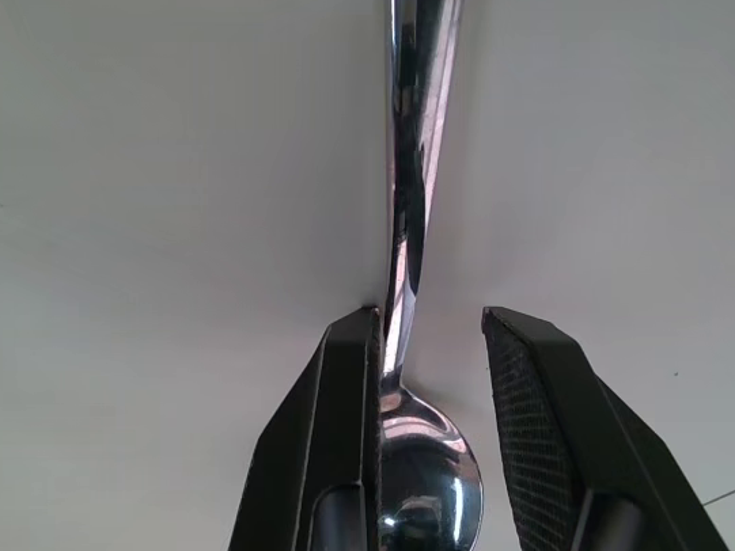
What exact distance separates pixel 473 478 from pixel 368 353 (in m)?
0.055

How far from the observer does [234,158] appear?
0.083 metres

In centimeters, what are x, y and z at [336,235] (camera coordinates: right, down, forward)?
(-0.6, -0.7, 9.4)

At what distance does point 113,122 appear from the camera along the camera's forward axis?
3.03 inches

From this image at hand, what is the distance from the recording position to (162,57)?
0.073 meters

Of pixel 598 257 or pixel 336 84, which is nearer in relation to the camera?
pixel 336 84

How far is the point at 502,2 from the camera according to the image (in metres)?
0.076

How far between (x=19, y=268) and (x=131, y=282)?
0.018 meters

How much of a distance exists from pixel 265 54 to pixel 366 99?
1.6 cm

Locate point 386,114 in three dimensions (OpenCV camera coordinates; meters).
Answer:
(0.003, -0.024, 0.081)

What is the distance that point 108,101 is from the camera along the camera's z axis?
2.96 inches

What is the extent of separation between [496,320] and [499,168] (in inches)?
1.03

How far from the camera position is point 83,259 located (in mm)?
89

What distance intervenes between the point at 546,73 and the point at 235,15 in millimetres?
48

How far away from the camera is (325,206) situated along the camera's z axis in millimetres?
90

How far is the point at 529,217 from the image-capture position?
0.100 metres

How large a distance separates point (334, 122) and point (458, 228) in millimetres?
30

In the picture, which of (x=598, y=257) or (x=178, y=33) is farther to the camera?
(x=598, y=257)

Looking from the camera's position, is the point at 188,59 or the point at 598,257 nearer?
the point at 188,59

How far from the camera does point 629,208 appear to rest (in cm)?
10.4

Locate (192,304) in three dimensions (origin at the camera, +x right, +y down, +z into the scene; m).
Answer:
(-0.033, 0.005, 0.098)
